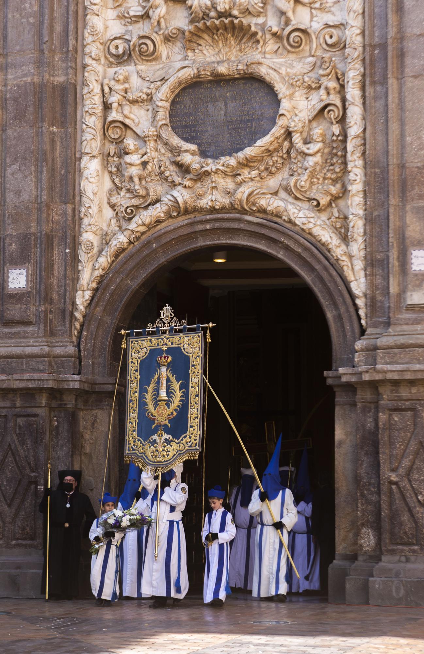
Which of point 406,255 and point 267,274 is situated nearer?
point 406,255

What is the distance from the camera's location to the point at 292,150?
12172 millimetres

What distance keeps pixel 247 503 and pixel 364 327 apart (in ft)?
10.4

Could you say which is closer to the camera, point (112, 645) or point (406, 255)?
point (112, 645)

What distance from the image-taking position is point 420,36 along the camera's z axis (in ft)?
38.2

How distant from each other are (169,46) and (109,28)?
0.83 m

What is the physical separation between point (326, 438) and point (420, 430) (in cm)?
688

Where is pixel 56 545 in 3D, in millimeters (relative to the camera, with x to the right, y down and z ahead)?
(-1750, 2457, 11734)

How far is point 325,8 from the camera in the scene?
12375 mm

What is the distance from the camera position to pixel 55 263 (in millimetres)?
12648

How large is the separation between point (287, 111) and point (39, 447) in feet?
16.0

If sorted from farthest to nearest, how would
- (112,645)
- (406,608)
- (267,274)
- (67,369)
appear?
(267,274)
(67,369)
(406,608)
(112,645)

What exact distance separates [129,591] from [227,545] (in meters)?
1.30

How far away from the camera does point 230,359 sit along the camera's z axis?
61.5 ft

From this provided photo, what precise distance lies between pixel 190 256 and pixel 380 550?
428cm

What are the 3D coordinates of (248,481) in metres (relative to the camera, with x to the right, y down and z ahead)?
(0.47, 1.99, 13.40)

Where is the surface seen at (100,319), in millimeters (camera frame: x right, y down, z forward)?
(-1341, -93, 12555)

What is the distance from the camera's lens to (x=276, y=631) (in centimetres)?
892

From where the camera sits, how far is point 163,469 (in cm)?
1124

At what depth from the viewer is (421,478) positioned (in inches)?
427

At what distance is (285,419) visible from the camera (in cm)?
1845

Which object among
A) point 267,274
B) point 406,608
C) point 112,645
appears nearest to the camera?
point 112,645

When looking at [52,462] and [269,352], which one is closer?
[52,462]
